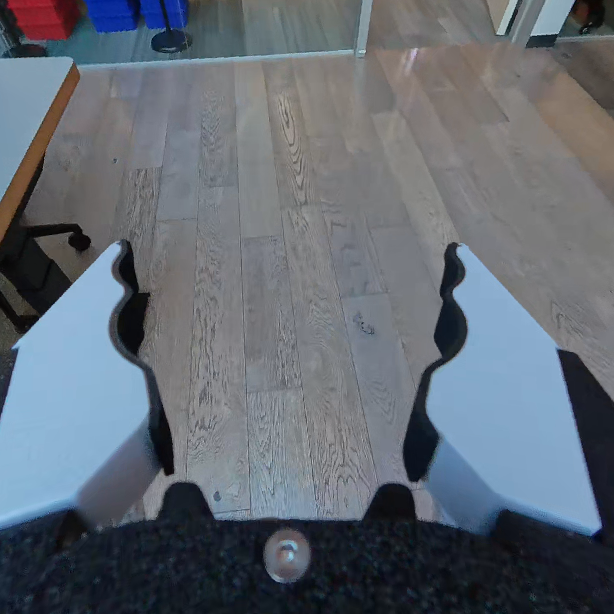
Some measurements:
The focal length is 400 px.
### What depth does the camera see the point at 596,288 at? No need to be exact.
5 feet.

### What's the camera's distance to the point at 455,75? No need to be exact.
7 feet.

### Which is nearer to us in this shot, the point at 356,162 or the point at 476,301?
The point at 476,301.

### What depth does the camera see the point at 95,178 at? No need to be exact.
5 feet.

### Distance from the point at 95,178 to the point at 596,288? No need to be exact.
7 feet.

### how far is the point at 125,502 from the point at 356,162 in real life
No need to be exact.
6 feet.

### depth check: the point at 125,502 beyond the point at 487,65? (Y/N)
N.

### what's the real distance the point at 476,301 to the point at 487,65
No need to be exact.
9 feet.

